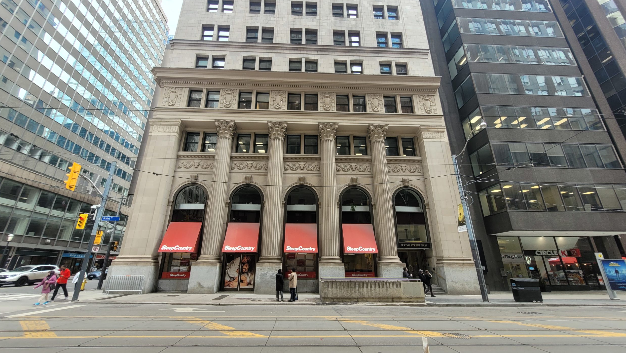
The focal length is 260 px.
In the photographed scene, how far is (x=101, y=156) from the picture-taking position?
47.1 meters

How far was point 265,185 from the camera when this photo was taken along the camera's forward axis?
22197mm

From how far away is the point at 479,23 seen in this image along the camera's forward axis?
1114 inches

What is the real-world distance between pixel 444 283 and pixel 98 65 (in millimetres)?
61601

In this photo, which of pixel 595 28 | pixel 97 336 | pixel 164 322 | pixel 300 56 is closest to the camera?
pixel 97 336

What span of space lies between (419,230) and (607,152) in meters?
19.4

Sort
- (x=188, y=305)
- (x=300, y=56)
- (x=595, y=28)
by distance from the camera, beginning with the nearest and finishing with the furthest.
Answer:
(x=188, y=305)
(x=300, y=56)
(x=595, y=28)

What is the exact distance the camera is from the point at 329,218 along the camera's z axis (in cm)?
2064

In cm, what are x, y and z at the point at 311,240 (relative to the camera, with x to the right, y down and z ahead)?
(-10, 503, 2023)

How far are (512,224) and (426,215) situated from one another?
6728mm

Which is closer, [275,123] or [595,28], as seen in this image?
[275,123]

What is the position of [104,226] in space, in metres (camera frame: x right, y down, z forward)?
(-40.53, 9.75, 50.41)

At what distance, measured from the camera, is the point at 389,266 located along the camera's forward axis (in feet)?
64.2

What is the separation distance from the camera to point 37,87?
35.0 metres

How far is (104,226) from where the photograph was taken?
165 feet

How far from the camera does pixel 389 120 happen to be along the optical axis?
2401 centimetres

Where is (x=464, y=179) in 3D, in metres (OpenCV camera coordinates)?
(14.95, 0.31, 25.26)

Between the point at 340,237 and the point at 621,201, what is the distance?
2460 cm

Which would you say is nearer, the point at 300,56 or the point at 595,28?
the point at 300,56

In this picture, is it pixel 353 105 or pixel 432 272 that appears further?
pixel 353 105

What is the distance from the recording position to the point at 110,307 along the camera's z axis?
1289 cm

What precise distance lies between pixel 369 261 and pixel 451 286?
611 cm

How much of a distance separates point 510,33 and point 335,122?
75.4 ft
